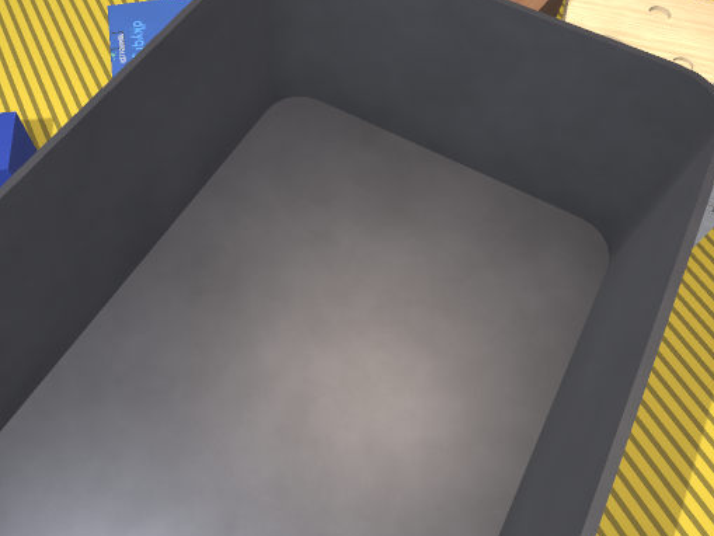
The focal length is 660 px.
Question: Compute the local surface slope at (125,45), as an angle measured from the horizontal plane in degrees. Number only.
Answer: 0

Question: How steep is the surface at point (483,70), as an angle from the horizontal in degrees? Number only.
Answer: 90

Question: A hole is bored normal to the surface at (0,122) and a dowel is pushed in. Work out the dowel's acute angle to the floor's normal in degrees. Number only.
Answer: 0

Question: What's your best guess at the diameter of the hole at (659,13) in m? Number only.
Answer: 0.018

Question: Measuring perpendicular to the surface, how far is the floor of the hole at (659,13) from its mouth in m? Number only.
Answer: 0.004

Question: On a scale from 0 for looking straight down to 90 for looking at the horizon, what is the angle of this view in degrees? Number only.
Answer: 29

